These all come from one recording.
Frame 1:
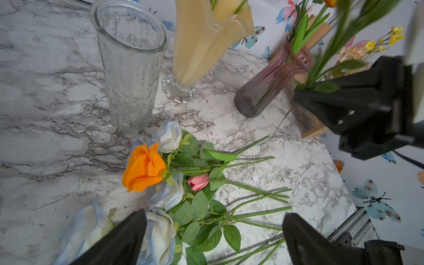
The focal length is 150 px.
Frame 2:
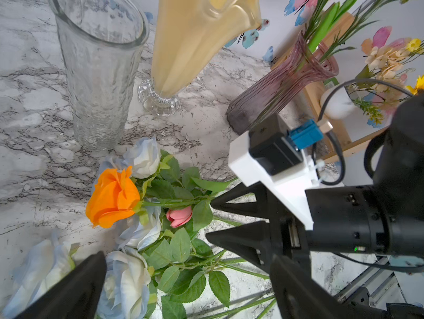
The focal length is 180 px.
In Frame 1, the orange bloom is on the left.
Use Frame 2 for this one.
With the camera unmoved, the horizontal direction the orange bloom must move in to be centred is right.
